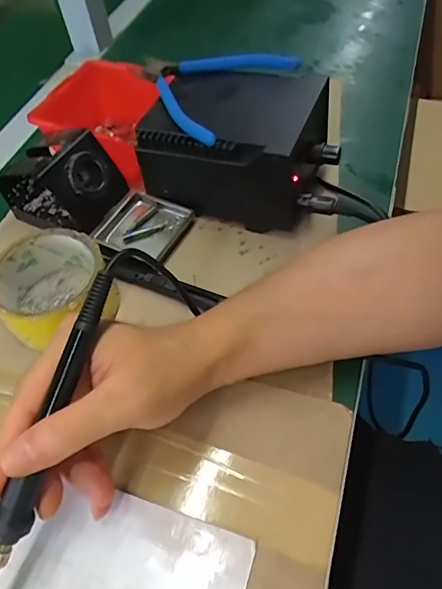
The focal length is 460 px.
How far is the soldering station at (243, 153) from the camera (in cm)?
41.4
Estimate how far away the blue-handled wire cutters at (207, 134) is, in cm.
40.2
